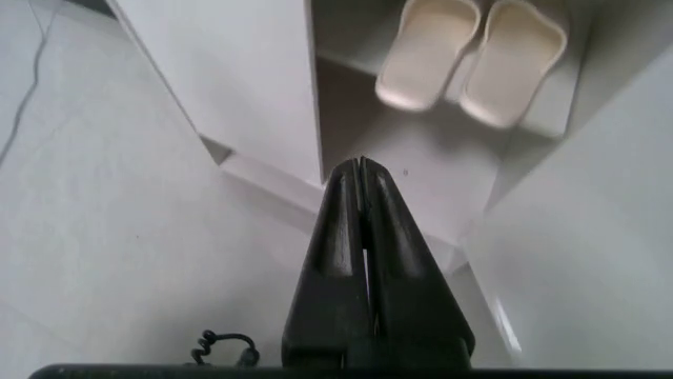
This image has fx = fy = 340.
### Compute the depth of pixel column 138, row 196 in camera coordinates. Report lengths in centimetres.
It's roughly 81.8 cm from the lens.

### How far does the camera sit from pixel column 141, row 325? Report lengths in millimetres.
Roughly 712 mm.

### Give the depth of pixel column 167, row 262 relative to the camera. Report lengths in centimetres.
Around 75.6 cm.

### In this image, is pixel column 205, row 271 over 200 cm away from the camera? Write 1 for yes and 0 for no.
0

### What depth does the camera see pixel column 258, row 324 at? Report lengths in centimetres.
That's 69.0 cm.

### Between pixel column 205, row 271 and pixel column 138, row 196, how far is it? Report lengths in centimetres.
Around 26.0 cm.

